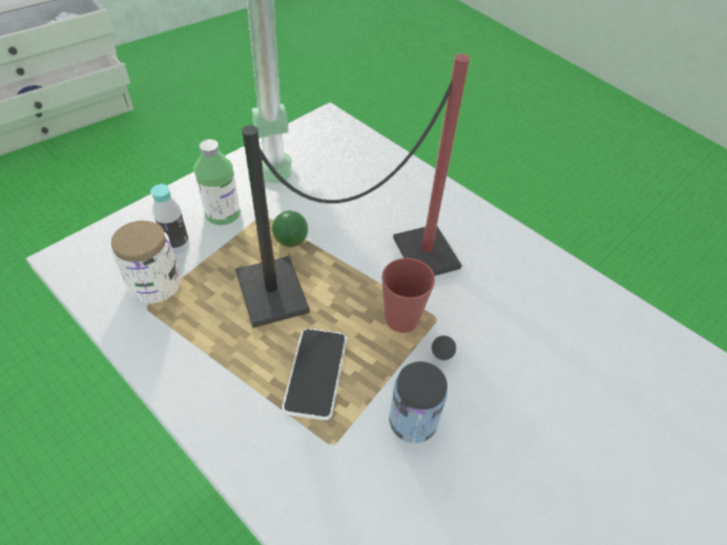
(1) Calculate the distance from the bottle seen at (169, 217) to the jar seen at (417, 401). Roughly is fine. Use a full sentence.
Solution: Between the bottle seen at (169, 217) and the jar seen at (417, 401), the distance is 53cm.
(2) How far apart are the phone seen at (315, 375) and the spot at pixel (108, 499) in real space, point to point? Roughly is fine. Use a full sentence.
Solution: Taking depth into account, the phone seen at (315, 375) and the spot at pixel (108, 499) are 94cm apart.
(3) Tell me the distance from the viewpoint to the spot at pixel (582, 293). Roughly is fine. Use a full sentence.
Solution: From the viewpoint of this photo, the spot at pixel (582, 293) is 100cm away.
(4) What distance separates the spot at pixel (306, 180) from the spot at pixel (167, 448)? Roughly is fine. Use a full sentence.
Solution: As the crow flies, the spot at pixel (306, 180) to the spot at pixel (167, 448) is 89cm.
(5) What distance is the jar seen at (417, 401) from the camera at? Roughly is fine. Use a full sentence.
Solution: The jar seen at (417, 401) lies at roughly 72cm from the camera.
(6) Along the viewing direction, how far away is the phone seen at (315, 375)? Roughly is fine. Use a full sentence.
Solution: The distance from the camera to the phone seen at (315, 375) is 86cm.
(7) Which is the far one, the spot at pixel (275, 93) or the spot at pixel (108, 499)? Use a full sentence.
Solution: Between the spot at pixel (275, 93) and the spot at pixel (108, 499), the object deeper in the scene is the spot at pixel (108, 499).
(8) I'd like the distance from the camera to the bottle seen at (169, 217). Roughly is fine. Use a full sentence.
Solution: Looking through the camera, the bottle seen at (169, 217) is about 96cm away.
